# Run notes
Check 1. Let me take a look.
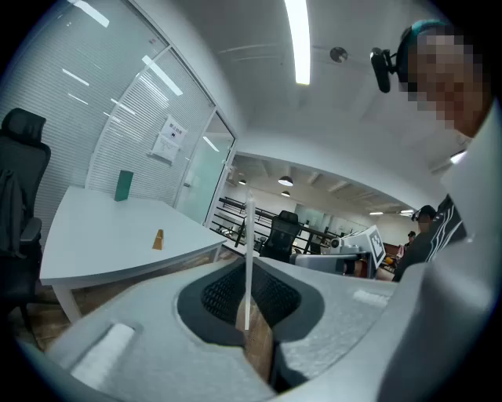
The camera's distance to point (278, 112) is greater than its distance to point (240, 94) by 0.50 meters.
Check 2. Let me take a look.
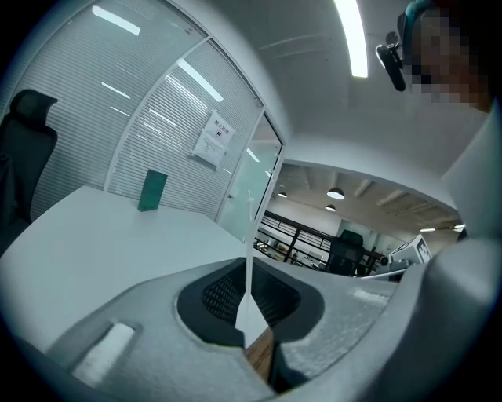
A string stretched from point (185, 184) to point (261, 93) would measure 1.62 meters.
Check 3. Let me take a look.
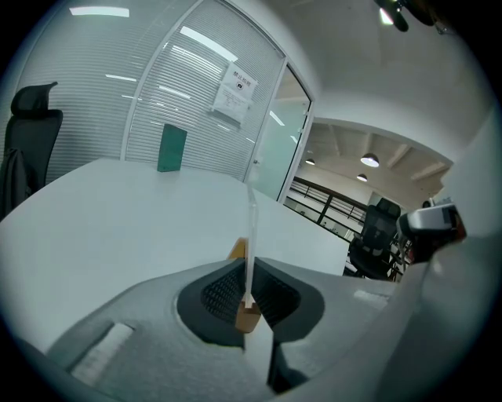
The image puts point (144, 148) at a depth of 0.61 meters.
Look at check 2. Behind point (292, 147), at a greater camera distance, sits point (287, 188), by 3.07 meters.
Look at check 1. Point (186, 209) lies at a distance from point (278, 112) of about 3.05 meters.
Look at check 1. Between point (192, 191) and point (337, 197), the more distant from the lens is point (337, 197).
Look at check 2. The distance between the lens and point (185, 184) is 1.01 meters.
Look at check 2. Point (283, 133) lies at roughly 2.05 meters from the camera.
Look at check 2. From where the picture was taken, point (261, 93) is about 1.36 meters away.
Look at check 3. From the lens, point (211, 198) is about 0.45 meters away.
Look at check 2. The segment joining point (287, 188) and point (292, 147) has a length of 3.23 meters.
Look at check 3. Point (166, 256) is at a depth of 0.16 meters.
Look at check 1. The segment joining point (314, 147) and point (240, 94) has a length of 1.94 meters.
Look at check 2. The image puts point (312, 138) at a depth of 2.14 meters.
